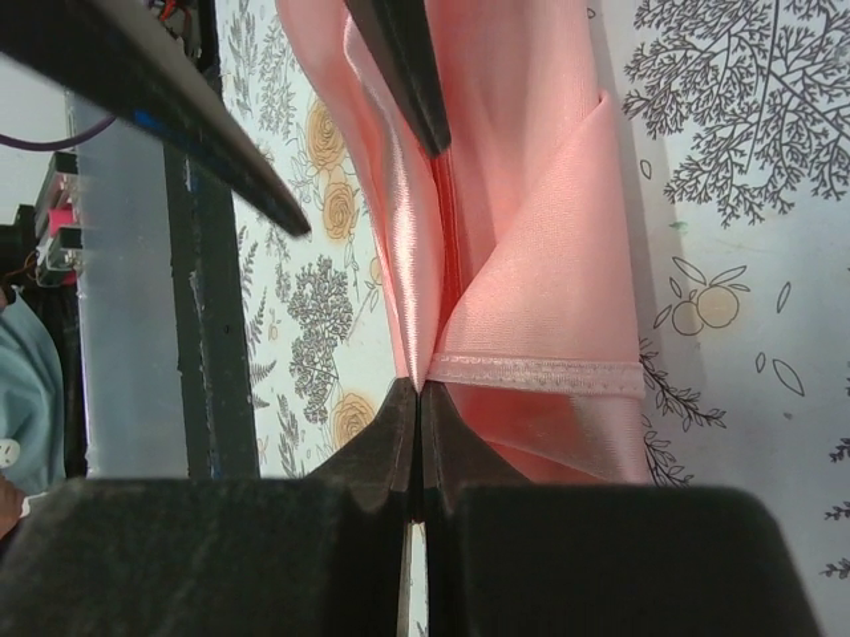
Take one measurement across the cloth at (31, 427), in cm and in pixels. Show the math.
True span ≈ 32.1 cm
Edges: (29, 308), (33, 494)
Span in the image = sqrt((33 - 29)^2 + (494 - 308)^2) = 186 px
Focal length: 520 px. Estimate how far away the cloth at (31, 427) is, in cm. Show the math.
Distance = focal length * true span / span in the image = 520 * 32.1 / 186 = 89.7 cm
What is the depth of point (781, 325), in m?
0.12
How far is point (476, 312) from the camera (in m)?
0.14
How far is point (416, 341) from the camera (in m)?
0.14
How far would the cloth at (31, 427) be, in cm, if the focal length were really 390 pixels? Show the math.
Distance = focal length * true span / span in the image = 390 * 32.1 / 186 = 67.3 cm
